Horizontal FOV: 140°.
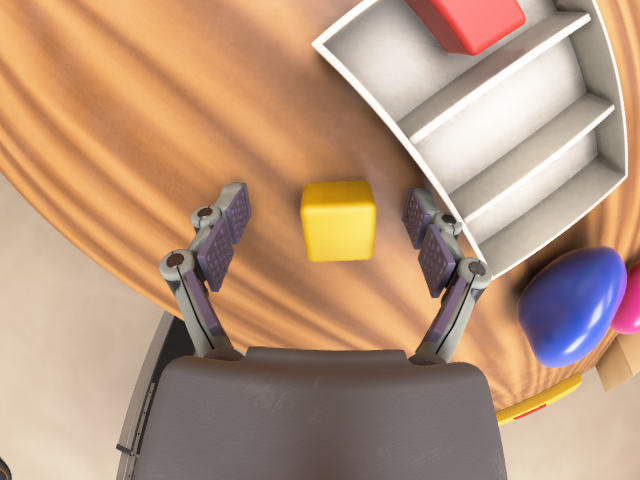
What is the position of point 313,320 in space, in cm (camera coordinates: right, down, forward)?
(-0.6, 7.2, 22.5)

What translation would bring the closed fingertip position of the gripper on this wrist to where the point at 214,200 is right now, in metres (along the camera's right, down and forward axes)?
(-0.067, -0.006, 0.008)

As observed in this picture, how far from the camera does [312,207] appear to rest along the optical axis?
0.386ft

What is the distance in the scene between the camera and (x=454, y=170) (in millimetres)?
126

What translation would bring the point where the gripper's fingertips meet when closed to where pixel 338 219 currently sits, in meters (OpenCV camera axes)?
(0.005, 0.008, -0.020)

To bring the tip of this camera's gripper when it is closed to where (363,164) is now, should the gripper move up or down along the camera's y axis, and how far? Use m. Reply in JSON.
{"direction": "up", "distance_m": 0.022}

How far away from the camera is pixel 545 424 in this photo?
976 mm

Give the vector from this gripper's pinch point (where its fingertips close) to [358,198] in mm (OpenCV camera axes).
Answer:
(14, -2, -20)

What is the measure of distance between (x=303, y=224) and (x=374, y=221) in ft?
0.110

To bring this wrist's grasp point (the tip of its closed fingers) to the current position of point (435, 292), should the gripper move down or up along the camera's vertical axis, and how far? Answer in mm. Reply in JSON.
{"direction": "down", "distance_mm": 40}

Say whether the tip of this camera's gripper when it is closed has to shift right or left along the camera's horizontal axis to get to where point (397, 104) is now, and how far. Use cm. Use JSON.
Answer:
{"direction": "right", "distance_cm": 3.2}

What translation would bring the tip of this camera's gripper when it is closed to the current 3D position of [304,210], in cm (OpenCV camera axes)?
(-1.1, 0.4, -2.1)

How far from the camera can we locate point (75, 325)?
917 millimetres

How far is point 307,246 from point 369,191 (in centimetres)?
4.1

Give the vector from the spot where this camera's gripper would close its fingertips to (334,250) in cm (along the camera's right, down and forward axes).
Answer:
(0.3, 2.3, -0.7)

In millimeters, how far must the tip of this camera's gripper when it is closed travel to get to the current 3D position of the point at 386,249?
55

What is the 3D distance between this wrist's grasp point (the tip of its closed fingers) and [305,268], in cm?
5.8

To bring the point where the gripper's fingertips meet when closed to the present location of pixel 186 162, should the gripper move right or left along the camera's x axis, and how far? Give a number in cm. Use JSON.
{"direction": "left", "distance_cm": 7.9}

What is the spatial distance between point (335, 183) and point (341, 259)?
1.56 inches

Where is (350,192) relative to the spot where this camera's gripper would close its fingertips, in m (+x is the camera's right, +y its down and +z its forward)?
(0.011, -0.006, -0.015)
